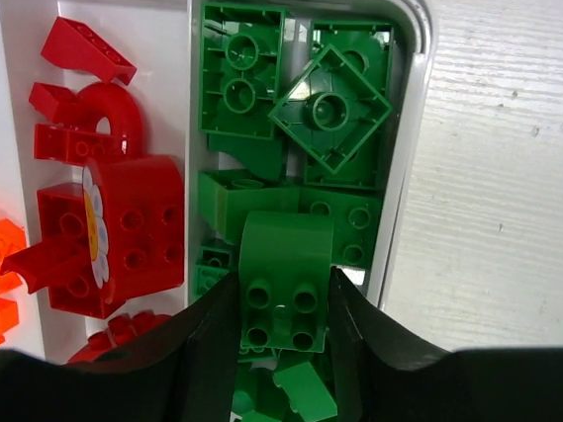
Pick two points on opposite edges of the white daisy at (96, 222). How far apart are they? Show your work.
Real size ≈ 4.7 cm
Edges: (91, 174), (103, 283)
Size in the image = √((103 - 91)² + (283 - 174)²) = 110 px
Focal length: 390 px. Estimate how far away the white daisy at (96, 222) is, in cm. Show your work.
Depth = focal length · real size / size in the image = 390 · 4.7 / 110 = 16.7 cm
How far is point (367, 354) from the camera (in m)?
0.07
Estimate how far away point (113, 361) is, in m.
0.07
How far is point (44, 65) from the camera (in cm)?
17.0
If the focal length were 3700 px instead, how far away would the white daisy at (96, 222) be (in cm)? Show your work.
Depth = focal length · real size / size in the image = 3700 · 4.7 / 110 = 158.1 cm
